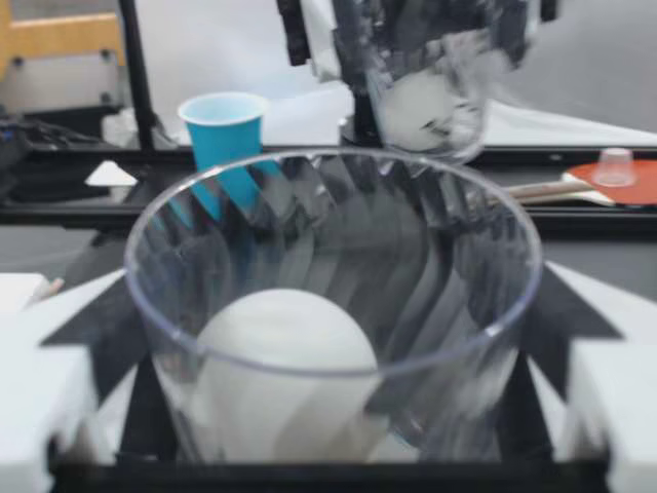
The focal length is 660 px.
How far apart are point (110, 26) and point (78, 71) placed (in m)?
1.092

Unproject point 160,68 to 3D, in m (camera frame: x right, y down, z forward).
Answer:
(-0.221, -0.252, 0.878)

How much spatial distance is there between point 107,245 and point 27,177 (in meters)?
0.228

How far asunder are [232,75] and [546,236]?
51.2 cm

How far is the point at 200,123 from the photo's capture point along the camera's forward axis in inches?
25.51

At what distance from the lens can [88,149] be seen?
2.869 ft

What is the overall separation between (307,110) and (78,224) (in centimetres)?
39.6

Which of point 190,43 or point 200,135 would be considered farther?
point 190,43

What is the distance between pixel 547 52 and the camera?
91.4 cm

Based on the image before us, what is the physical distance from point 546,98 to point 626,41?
12.9 centimetres

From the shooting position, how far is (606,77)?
0.900m

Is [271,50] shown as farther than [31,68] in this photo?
No

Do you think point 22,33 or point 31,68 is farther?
point 22,33

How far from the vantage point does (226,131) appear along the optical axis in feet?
2.158

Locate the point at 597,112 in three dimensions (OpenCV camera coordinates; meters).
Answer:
(0.390, -0.205, 0.934)

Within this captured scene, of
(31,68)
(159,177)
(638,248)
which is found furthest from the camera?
(31,68)

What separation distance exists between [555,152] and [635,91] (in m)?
0.222

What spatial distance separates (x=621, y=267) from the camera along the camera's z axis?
60.8 centimetres

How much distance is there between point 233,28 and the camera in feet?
2.966

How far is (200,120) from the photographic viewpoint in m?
0.653

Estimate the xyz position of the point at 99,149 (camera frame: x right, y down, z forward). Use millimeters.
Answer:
(-302, -143, 873)

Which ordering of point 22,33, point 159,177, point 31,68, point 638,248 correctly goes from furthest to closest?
1. point 22,33
2. point 31,68
3. point 159,177
4. point 638,248

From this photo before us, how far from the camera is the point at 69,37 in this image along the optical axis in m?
3.615
